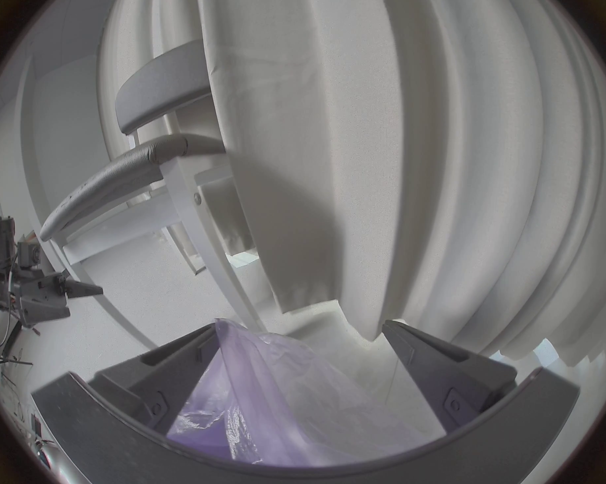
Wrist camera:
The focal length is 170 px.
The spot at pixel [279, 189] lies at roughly 0.267 m from the camera.
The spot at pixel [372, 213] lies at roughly 0.198 m from the camera.
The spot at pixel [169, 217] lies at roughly 0.168 m from the camera.
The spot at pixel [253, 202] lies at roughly 0.267 m from the camera.
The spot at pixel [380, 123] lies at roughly 0.135 m from the camera.
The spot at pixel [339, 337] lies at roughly 0.370 m from the camera.
